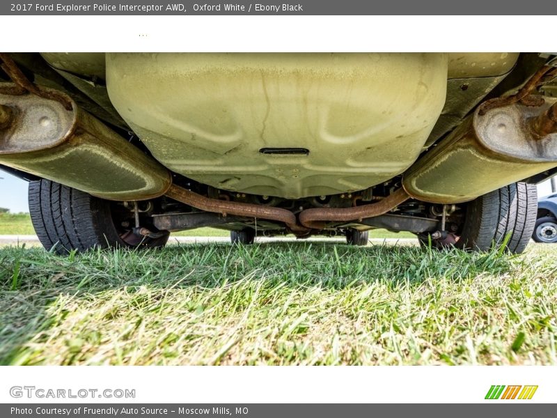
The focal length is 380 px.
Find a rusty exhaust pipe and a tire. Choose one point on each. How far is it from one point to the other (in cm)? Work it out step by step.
Rusty exhaust pipe: pixel (234, 208), depth ≈ 117.2 cm
Tire: pixel (79, 220), depth ≈ 117.6 cm
Difference in the image plane ≈ 48.4 cm
Depth difference = 117.6 - 117.2 = 0.4 cm
Total distance = sqrt(difference in the image plane^2 + depth difference^2) = sqrt(48.4^2 + 0.4^2) = 48.4 cm
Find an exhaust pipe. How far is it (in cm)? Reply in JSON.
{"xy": [351, 212], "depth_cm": 120.8}
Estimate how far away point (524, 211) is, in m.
1.267
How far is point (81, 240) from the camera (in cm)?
119.1
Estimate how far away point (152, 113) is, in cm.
73.9
